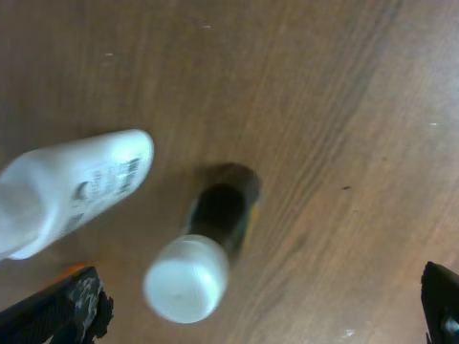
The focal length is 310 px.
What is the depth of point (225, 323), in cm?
25.4
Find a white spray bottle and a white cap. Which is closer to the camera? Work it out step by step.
White spray bottle: at (66, 181), depth ≈ 14.1 cm
White cap: at (187, 275), depth ≈ 11.5 cm
Comparison: 11.5 < 14.1
Answer: white cap
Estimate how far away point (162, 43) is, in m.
0.20
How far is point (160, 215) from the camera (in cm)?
23.8
